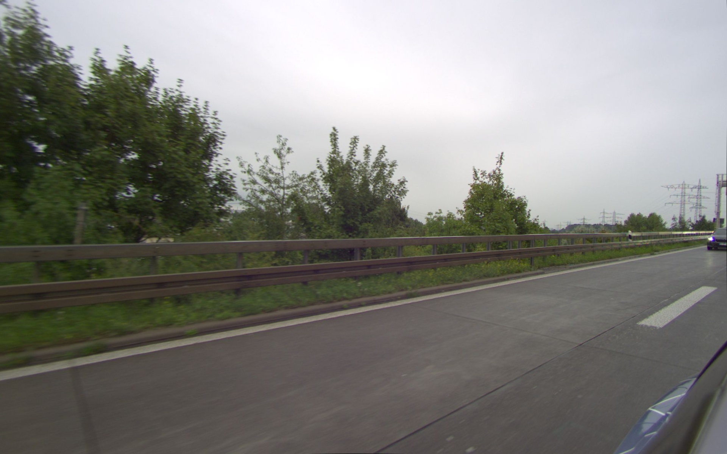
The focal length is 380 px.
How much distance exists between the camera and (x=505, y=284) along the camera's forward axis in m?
9.25

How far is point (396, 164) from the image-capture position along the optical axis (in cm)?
1575

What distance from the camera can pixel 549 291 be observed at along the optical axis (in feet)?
27.8

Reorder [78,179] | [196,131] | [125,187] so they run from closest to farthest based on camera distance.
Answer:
1. [78,179]
2. [125,187]
3. [196,131]

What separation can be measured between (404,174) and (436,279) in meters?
6.84

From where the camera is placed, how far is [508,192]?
2288 centimetres

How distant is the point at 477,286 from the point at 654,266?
925 cm

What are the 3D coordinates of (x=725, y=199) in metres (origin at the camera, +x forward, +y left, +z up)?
(56.69, -55.27, 3.39)

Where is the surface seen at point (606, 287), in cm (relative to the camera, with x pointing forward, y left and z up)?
(906, -597, -150)

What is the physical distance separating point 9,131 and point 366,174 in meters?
10.7

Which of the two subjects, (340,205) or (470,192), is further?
(470,192)

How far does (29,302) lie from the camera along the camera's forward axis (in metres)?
4.37

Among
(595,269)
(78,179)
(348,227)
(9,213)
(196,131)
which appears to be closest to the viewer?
(9,213)

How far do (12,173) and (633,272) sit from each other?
56.2ft

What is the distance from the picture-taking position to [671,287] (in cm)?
899

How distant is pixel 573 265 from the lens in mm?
13693

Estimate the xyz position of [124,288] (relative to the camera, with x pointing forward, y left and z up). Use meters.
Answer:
(5.05, 3.16, -0.85)

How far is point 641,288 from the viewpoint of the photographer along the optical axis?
8797 millimetres

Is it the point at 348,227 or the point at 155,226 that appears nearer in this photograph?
the point at 155,226

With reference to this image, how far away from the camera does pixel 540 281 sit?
983cm

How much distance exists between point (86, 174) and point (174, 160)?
7.01ft

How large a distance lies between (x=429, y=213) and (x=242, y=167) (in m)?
11.3

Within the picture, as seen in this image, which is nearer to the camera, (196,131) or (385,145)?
(196,131)
